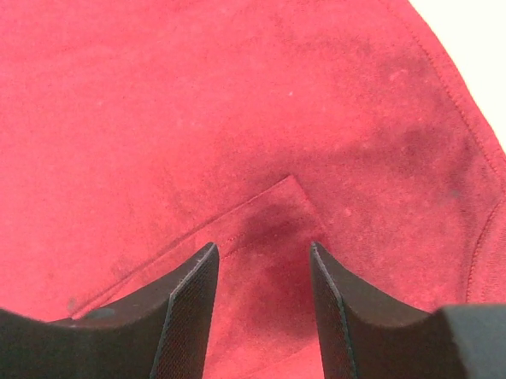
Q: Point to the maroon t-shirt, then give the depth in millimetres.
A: 214,112, 168 mm
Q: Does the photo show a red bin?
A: no
